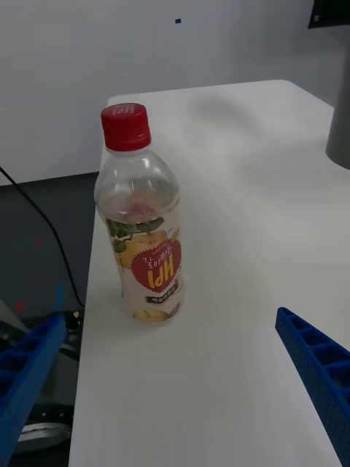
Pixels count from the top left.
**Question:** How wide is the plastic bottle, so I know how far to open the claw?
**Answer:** 6.2cm

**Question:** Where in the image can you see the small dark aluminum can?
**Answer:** no small dark aluminum can visible

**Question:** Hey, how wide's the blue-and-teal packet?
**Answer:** not in view

